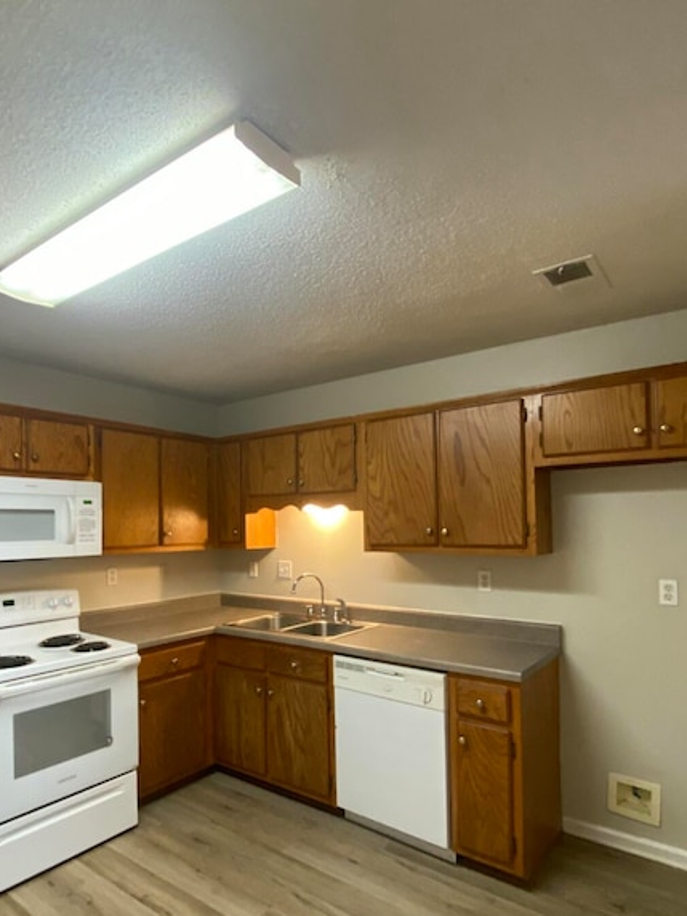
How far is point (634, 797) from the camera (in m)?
2.598
